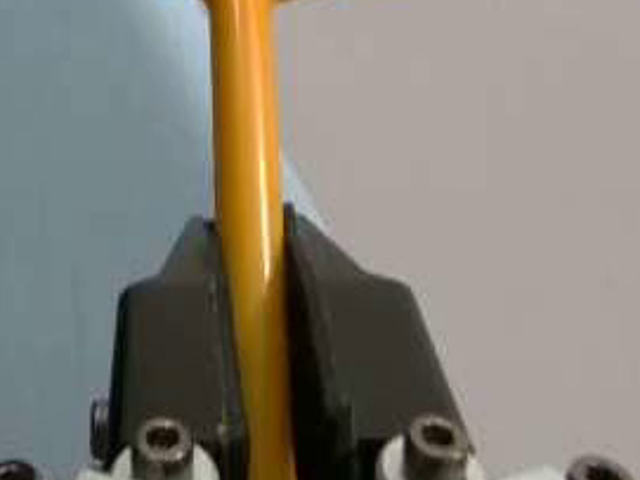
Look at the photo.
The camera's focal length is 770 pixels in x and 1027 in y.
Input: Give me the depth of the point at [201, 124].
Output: Looks like 0.54 meters.
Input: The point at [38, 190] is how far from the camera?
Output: The depth is 0.52 meters.
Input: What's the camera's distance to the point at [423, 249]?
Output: Roughly 0.67 meters from the viewpoint.
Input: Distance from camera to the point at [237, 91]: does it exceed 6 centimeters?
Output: yep
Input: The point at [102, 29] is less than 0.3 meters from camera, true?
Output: nope
